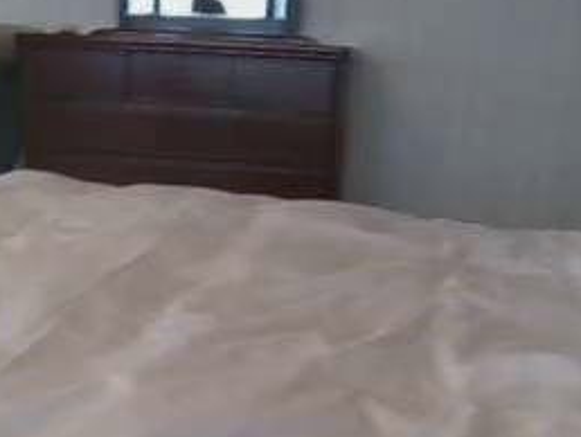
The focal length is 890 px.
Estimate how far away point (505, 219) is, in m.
3.43
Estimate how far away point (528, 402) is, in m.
0.71
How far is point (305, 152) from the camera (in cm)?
300.9
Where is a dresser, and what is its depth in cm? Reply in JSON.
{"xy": [124, 106], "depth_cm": 306.7}
